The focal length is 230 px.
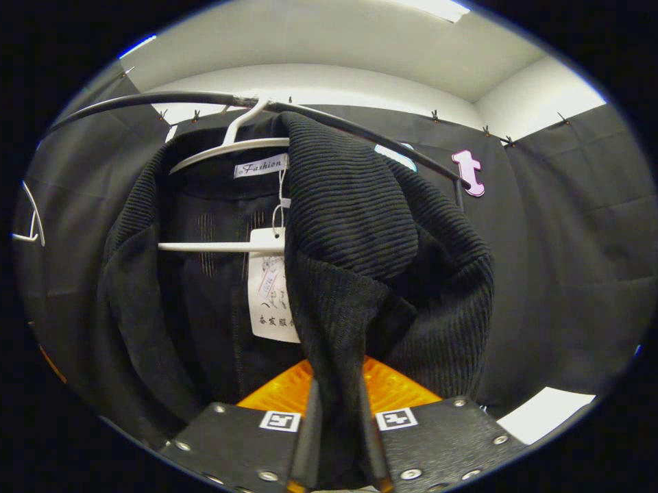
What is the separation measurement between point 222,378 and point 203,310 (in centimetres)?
8.5

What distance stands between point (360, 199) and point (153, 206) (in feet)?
0.568

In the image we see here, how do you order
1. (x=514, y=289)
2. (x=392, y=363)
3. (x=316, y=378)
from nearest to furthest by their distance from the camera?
(x=316, y=378), (x=392, y=363), (x=514, y=289)

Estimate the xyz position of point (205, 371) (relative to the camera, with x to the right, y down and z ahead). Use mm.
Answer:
(-127, 144, 164)

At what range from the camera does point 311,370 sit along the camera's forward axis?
105 millimetres

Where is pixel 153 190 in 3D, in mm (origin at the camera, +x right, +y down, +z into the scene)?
(-155, -58, 141)

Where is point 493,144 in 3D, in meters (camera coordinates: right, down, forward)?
(0.949, -0.687, 0.871)

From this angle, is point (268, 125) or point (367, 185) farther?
point (268, 125)

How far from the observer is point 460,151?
87.0 centimetres

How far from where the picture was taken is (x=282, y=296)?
0.517ft

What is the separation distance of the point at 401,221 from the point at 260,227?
0.112m

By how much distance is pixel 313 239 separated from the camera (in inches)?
4.35

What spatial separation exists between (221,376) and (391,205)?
0.232 meters

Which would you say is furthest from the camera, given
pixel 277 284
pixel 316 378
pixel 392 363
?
pixel 277 284

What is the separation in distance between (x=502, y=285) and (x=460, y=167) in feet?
2.213

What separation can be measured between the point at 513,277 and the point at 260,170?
116.4 centimetres

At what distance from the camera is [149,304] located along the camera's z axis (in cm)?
12.7

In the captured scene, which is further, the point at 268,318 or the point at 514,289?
the point at 514,289

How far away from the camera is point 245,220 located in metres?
0.177

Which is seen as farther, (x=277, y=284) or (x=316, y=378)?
(x=277, y=284)

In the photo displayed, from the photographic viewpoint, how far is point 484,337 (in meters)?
0.096

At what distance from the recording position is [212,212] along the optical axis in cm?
17.9

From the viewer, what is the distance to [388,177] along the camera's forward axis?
132mm
